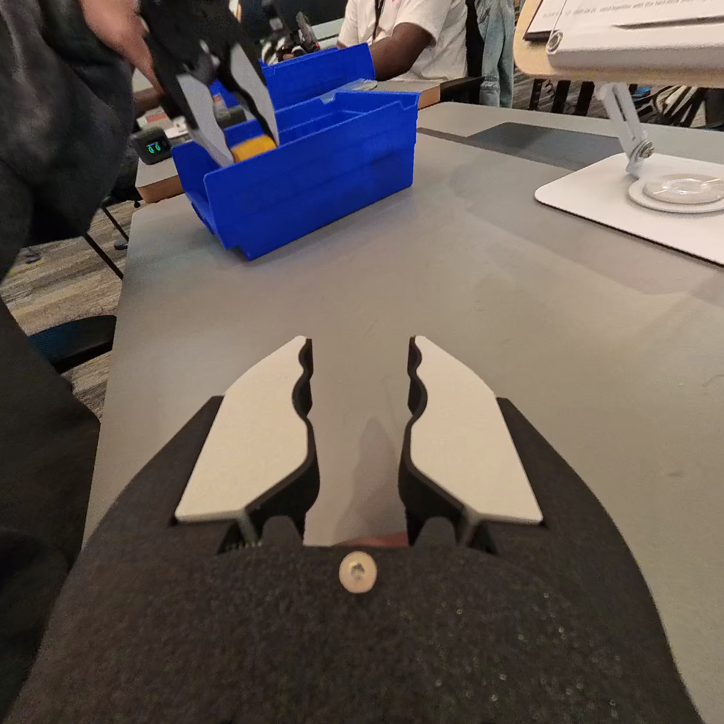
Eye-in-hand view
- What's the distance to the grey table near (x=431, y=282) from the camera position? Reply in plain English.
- Approximately 11.4 inches.
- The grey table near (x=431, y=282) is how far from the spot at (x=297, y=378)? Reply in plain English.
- It's about 8.9 inches.
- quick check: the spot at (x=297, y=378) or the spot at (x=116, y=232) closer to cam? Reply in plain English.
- The spot at (x=297, y=378) is nearer the lens.
